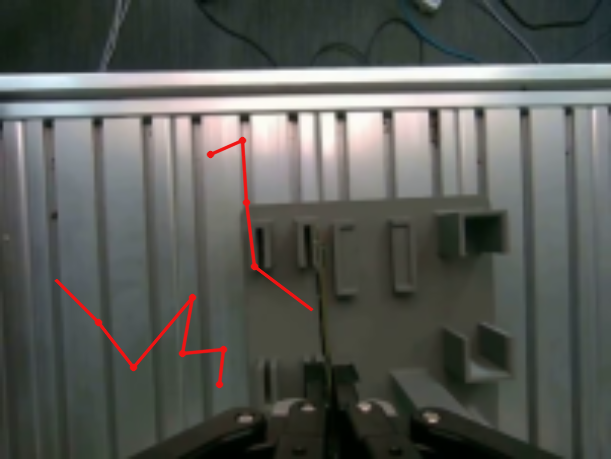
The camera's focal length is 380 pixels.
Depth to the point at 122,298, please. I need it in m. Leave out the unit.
0.308
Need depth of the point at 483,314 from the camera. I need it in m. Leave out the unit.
0.314
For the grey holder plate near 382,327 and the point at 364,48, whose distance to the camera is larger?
point at 364,48
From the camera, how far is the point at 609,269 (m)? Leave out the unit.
0.327
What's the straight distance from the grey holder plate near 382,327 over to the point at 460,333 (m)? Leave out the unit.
0.067
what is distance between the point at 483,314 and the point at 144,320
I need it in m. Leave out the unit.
0.281
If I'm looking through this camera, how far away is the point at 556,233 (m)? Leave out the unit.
0.324
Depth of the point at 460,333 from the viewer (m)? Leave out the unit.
0.313
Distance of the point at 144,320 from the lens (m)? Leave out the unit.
0.308
